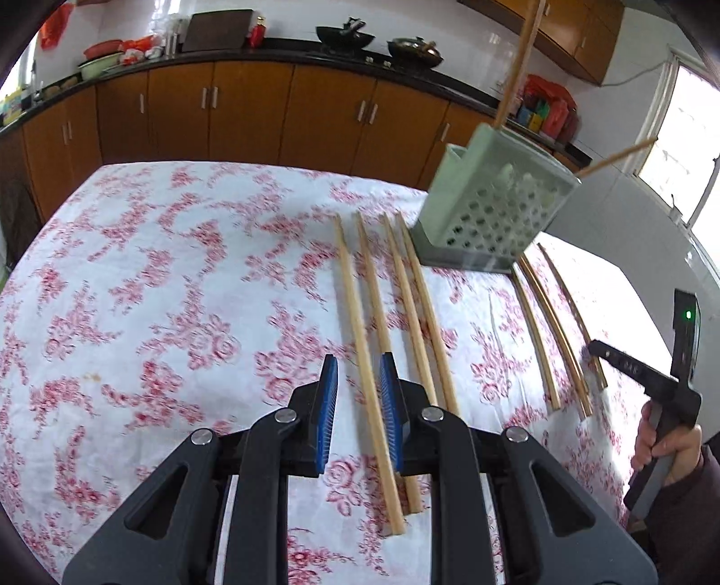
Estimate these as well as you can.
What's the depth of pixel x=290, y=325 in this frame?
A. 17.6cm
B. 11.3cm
A
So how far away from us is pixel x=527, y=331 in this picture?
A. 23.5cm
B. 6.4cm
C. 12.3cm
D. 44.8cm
A
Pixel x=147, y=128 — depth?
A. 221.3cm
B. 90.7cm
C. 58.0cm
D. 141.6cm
B
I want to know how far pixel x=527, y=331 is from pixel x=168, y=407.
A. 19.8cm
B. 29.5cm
B
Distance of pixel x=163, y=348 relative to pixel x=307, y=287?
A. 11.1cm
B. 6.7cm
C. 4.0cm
A
